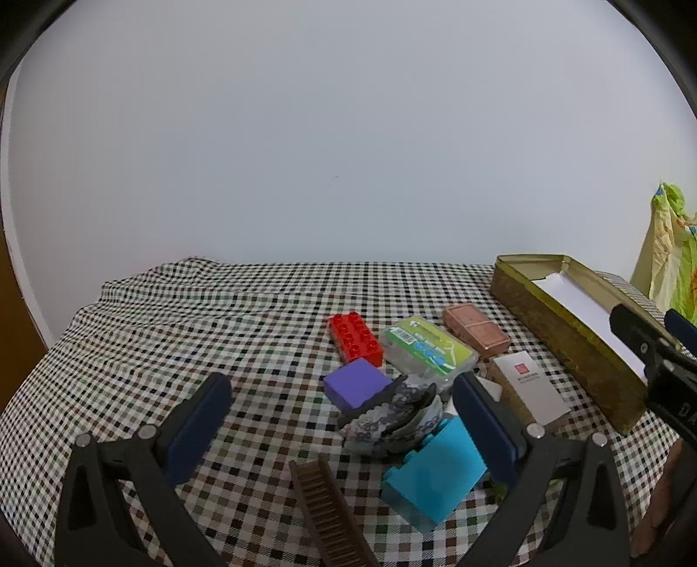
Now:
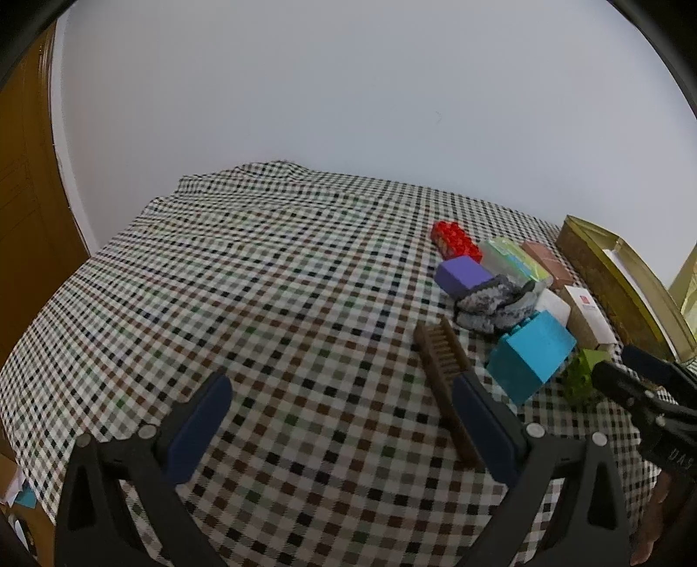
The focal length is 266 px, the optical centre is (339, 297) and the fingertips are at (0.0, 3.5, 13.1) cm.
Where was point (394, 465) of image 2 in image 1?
out of view
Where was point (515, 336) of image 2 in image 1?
[403, 471]
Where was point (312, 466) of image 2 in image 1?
out of view
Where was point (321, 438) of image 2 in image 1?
out of view
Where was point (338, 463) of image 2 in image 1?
out of view
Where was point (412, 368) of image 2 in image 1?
[290, 508]
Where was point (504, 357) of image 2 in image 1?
[391, 497]
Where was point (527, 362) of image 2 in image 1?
[416, 506]
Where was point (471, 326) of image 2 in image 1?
[359, 452]
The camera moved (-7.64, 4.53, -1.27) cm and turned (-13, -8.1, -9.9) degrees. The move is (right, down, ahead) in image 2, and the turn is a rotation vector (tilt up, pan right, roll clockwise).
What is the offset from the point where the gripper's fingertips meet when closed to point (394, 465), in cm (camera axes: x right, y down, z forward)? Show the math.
Match in image 1: out of view, so can't triangulate
Depth by eye ≈ 11.6 cm
Right of the camera ≈ 2.9 cm
Down from the camera ≈ 8.7 cm
Offset = (right, down, depth) - fingertips = (2.9, 8.7, 11.6) - (0.0, 3.5, 13.1) = (2.9, 5.2, -1.5) cm
If I closed now, would that point be between the fingertips? no
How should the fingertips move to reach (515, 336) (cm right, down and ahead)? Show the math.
Match in image 1: (403, 471)
Lens distortion: too large to triangulate
Depth by eye ≈ 14.2 cm
Right of the camera ≈ 11.2 cm
Down from the camera ≈ 2.5 cm
Offset = (right, down, depth) - fingertips = (11.2, 2.5, 14.2) - (0.0, 3.5, 13.1) = (11.2, -1.0, 1.1) cm
If I closed now, would that point be between the fingertips? no
